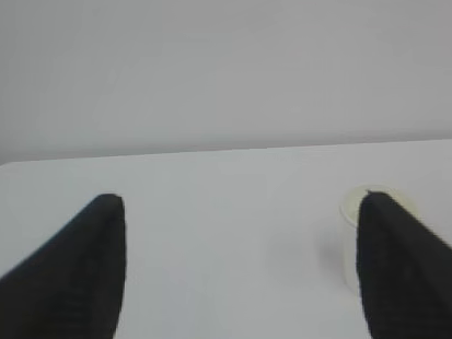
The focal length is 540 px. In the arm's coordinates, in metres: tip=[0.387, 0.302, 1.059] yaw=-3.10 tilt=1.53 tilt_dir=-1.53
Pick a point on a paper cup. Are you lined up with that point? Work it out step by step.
Paper cup: pixel (348, 232)
Spot straight below the gripper: below the image
Error right in the image ≈ 0.107 m
Error up in the image ≈ 0.307 m
Image right, in the arm's axes = (cos(yaw), sin(yaw)) = (cos(-3.10), sin(-3.10)) = (-0.999, -0.042)
Image up, in the arm's axes = (-sin(yaw), cos(yaw)) = (0.042, -0.999)
Move = error right · image right + error up · image up = 0.107 · (-0.999, -0.042) + 0.307 · (0.042, -0.999) = (-0.094, -0.311) m
Target = tip + move = (0.387, 0.302) + (-0.094, -0.311) = (0.293, -0.009) m
Length of the move = √((-0.094)² + (-0.311)²) = 0.325 m
Lined up (within 0.02 m)? 0.325 ≥ 0.02, so no
